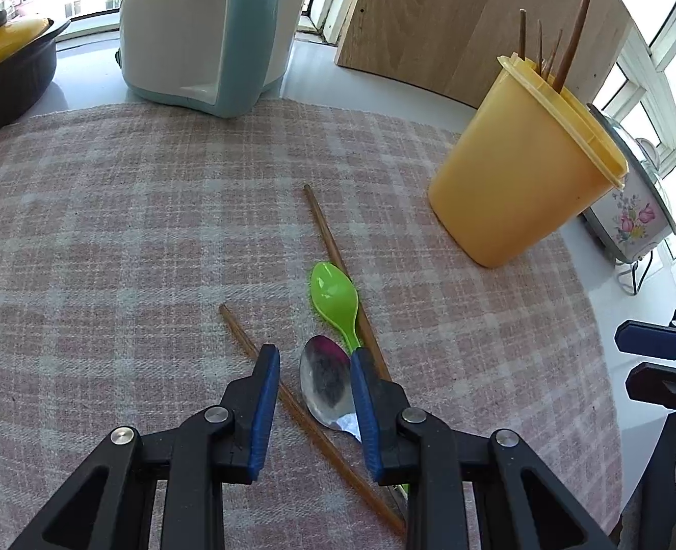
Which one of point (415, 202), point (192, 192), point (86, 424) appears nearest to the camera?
point (86, 424)

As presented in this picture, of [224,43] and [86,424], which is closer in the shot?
[86,424]

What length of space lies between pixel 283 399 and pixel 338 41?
470 millimetres

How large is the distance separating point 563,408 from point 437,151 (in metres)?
0.28

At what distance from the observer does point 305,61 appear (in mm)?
326

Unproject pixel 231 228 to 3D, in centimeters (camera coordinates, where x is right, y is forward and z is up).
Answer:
(-6.4, 18.2, 2.8)

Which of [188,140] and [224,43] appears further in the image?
[188,140]

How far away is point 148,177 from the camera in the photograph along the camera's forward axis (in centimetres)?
17.7

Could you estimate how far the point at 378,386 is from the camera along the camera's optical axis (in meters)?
0.10

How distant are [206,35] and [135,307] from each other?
0.18m

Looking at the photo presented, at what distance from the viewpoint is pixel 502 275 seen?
9.72 inches

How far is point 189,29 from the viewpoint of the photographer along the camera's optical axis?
151 millimetres

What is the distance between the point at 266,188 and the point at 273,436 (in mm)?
154

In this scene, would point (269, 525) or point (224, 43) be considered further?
point (224, 43)

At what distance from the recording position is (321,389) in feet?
0.48

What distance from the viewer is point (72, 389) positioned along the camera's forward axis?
0.354 feet

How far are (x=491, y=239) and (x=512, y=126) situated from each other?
0.285 ft

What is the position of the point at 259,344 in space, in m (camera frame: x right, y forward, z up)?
(-0.040, 0.157, -0.036)

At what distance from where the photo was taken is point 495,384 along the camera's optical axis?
193 millimetres

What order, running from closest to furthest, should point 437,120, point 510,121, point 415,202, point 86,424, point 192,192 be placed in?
point 86,424
point 510,121
point 192,192
point 415,202
point 437,120

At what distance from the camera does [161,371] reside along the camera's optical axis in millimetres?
132

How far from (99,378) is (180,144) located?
0.559 feet

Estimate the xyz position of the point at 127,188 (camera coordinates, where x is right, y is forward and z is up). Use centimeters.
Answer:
(-13.8, 16.9, 5.8)
